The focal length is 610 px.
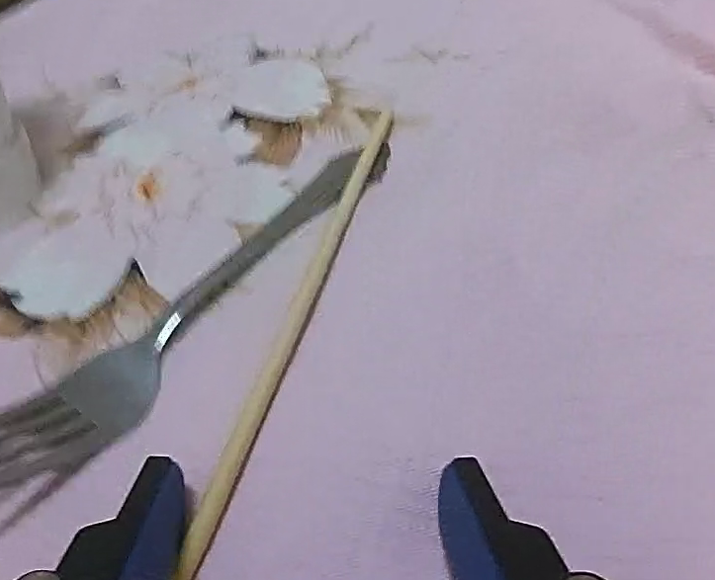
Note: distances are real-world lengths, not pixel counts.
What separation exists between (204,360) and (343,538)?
0.058m

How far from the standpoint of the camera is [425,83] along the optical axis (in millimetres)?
250

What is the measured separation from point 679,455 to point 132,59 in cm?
27.6

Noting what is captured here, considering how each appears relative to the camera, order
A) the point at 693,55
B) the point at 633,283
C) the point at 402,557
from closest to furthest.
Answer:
1. the point at 402,557
2. the point at 633,283
3. the point at 693,55

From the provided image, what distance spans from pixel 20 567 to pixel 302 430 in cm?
7.1

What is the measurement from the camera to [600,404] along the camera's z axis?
14.0 centimetres

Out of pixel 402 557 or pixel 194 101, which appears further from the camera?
pixel 194 101

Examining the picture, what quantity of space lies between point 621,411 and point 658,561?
39 mm

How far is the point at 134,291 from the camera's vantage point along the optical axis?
162 millimetres

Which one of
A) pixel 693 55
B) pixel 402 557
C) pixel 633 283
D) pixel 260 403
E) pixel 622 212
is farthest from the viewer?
pixel 693 55

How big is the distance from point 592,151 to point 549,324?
9.5cm

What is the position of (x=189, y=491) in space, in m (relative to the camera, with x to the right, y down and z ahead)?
(-0.036, 0.044, 0.123)

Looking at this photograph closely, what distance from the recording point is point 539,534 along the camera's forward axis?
92 mm

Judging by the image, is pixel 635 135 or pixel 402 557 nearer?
pixel 402 557

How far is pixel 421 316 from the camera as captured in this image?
0.160m

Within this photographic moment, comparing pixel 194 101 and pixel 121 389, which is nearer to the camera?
pixel 121 389

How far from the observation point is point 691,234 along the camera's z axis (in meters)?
0.185

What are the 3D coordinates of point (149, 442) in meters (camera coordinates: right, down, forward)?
(-0.047, 0.035, 0.131)

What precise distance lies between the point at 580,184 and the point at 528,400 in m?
0.096

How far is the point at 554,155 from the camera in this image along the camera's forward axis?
0.704 ft

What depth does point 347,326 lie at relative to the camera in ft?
0.515

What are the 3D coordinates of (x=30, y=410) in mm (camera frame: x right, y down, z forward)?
(-80, 29, 132)

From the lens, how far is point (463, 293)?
0.166 metres
